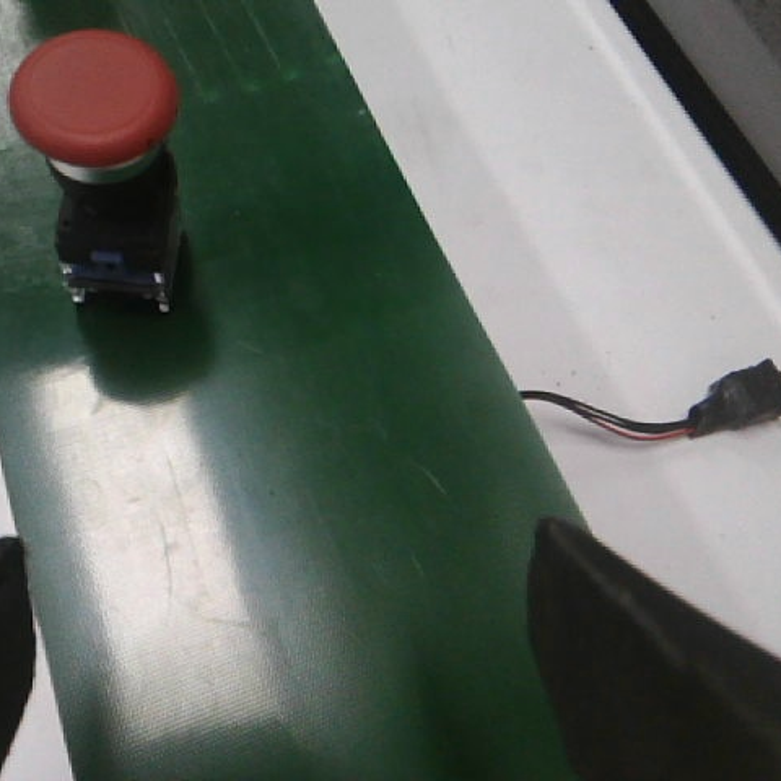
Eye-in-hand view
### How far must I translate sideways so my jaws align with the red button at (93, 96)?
From here, 44mm to the left.

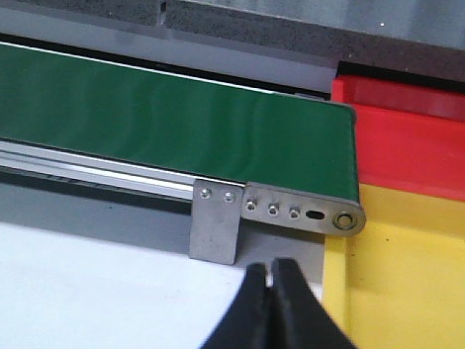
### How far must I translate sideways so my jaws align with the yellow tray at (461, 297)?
From here, 135mm to the right.

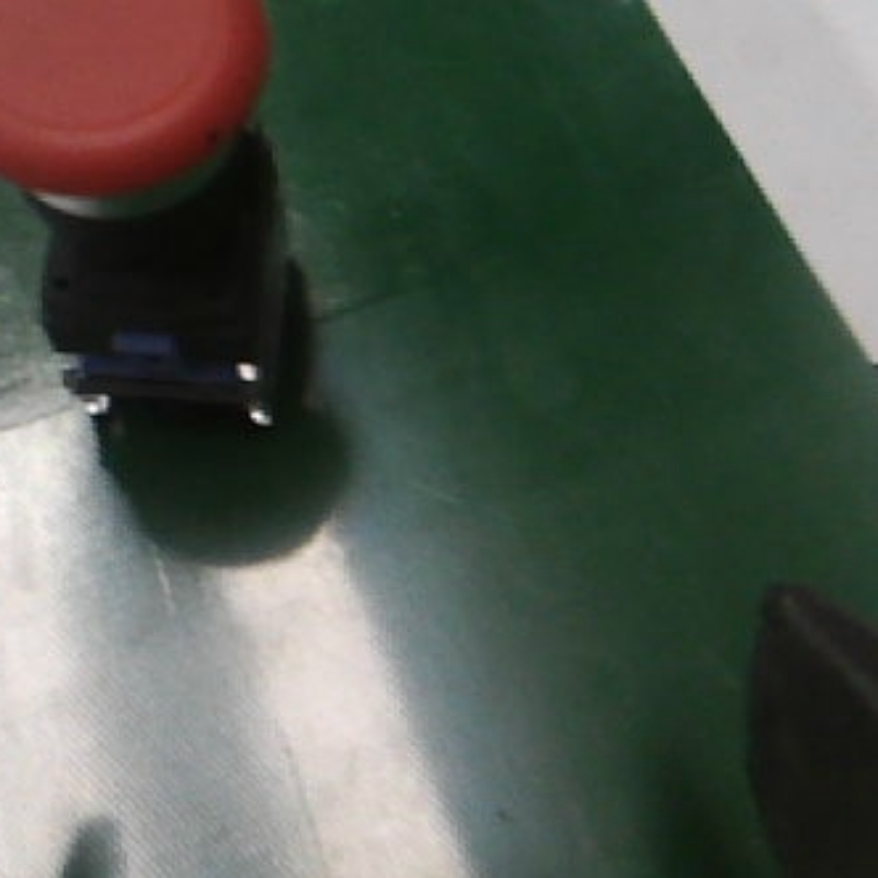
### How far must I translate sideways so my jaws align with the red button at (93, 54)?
From here, 28mm to the left.

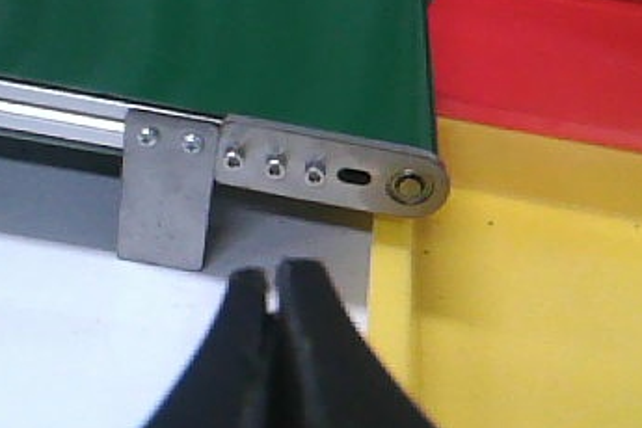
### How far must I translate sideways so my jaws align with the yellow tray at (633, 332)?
From here, 135mm to the right.

